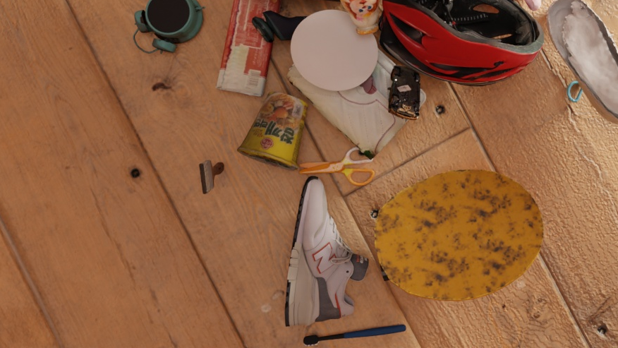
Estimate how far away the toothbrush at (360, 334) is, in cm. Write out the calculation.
Edges: (303, 341), (406, 326)
Real size parallel to the image plane ~ 16.9 cm
Size in the image = sqrt((406 - 303)**2 + (341 - 326)**2) = 104 px
Focal length ~ 650 px
Depth = focal length * real size / size in the image = 650 * 16.9 / 104 = 105.6 cm
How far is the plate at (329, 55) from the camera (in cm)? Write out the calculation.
Edges: (290, 50), (378, 50)
Real size parallel to the image plane ~ 13.7 cm
Size in the image = 378 - 290 = 88 px
Depth = focal length * real size / size in the image = 650 * 13.7 / 88 = 101.2 cm
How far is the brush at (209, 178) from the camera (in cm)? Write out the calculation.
Edges: (206, 160), (206, 194)
Real size parallel to the image plane ~ 5.2 cm
Size in the image = 194 - 160 = 34 px
Depth = focal length * real size / size in the image = 650 * 5.2 / 34 = 99.4 cm
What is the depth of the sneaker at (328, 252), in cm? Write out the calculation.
Edges: (316, 176), (293, 325)
Real size parallel to the image plane ~ 24.2 cm
Size in the image = sqrt((316 - 293)**2 + (325 - 176)**2) = 151 px
Depth = focal length * real size / size in the image = 650 * 24.2 / 151 = 104.2 cm
